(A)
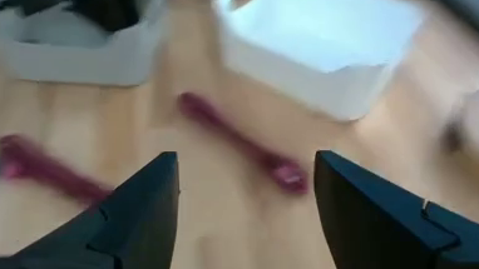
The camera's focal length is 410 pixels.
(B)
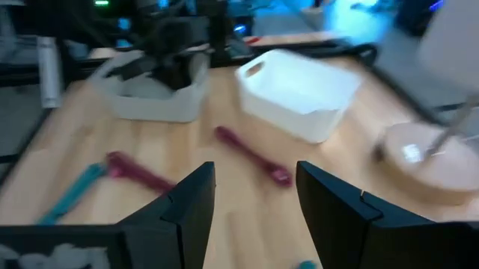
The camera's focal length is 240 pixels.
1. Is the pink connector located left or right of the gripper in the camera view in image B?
left
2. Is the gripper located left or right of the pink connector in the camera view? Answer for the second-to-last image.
right
